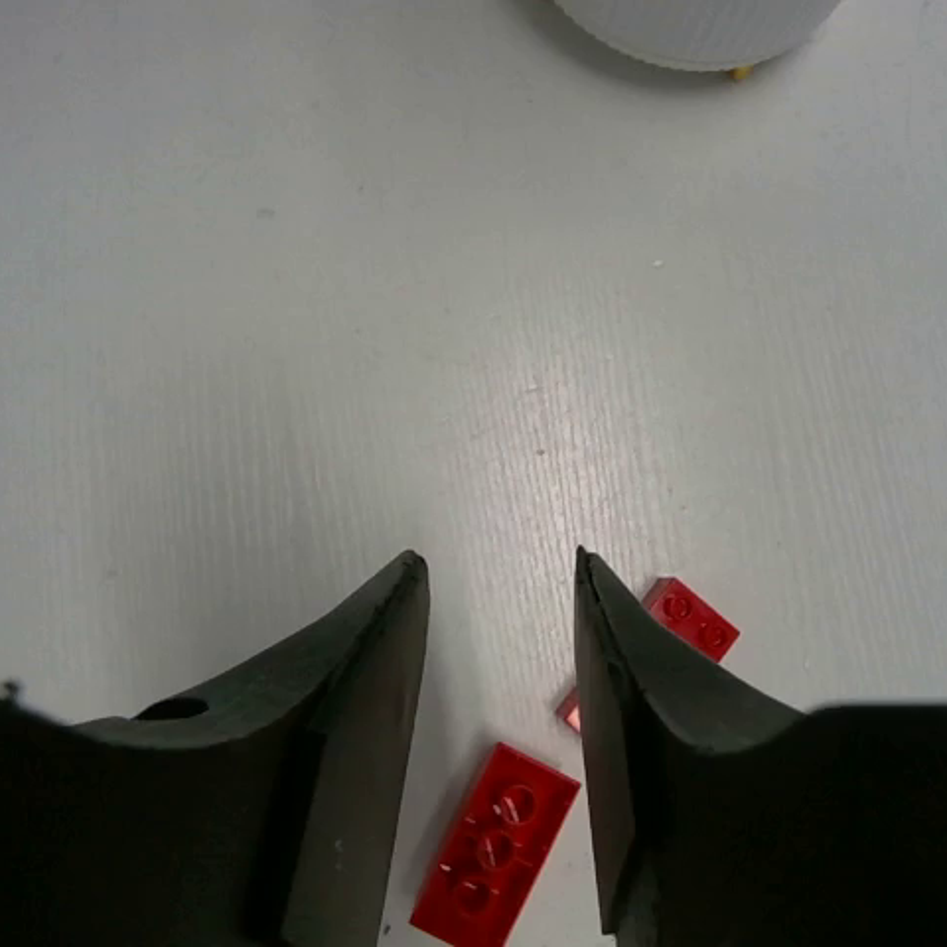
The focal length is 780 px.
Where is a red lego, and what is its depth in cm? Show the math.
Location: (496, 849)
Edge pixels: (451, 831), (538, 873)
Apparent span = √((538 − 451)² + (873 − 831)²) = 97 px
True span ≈ 3.2 cm
Distance from the camera = focal length × true span / apparent span = 780 × 3.2 / 97 = 25.7 cm
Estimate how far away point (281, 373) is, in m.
0.286
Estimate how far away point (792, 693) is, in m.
0.293
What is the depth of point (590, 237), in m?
0.307
